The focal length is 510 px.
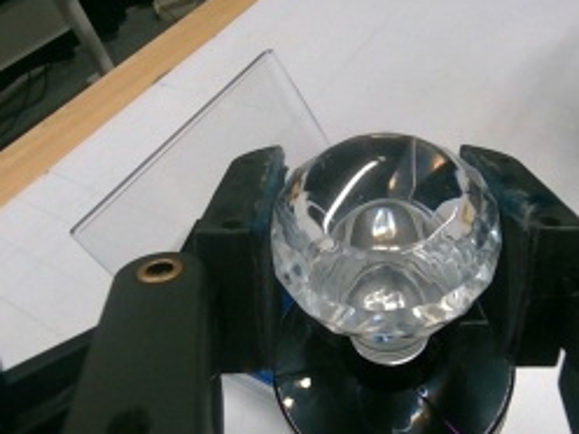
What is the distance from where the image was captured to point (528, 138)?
1.026 ft

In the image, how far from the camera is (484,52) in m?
0.387

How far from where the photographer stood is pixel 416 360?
0.321 feet

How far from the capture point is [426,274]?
3.25 inches

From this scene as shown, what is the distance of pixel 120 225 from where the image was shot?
0.726 feet

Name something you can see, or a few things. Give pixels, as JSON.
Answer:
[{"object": "stamp", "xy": [384, 232]}]

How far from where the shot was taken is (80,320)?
29.6 cm

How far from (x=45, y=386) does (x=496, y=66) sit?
14.97 inches

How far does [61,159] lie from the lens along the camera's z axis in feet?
1.335

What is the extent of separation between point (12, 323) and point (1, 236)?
0.080 metres

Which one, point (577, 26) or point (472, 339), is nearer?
point (472, 339)

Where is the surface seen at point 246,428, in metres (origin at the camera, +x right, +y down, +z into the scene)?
(-0.019, 0.095, 0.231)

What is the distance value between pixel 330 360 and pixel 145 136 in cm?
33.6

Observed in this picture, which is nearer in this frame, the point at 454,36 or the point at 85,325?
the point at 85,325

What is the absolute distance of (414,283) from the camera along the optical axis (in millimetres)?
82

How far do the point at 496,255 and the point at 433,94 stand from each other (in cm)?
30.4

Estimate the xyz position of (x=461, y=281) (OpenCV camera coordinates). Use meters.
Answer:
(0.029, 0.011, 0.083)
